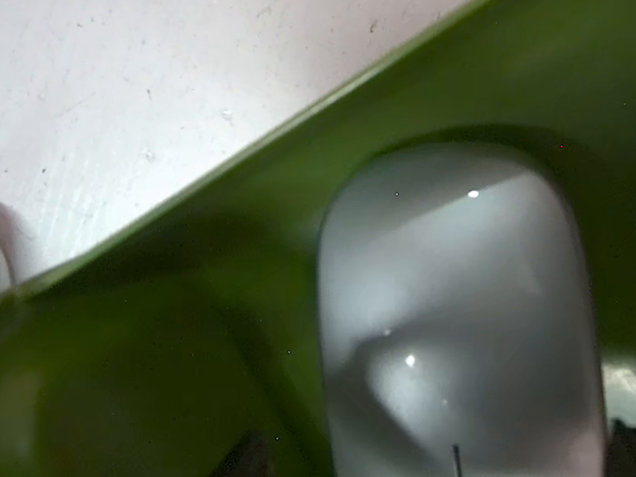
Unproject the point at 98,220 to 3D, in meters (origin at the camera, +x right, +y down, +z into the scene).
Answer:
(-0.076, -0.008, 0.230)

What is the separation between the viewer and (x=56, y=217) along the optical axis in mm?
233

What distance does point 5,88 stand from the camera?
22.5cm

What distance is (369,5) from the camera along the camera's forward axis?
0.18 meters

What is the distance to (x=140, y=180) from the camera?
0.22 metres

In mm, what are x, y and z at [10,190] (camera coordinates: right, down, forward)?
(-108, -19, 235)

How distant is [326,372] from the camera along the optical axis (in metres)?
0.13

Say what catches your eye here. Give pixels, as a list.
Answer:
- silver mouse (452, 320)
- green drawer (93, 421)

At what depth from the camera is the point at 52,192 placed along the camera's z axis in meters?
0.23

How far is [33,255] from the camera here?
240 millimetres

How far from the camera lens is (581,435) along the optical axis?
0.11 meters
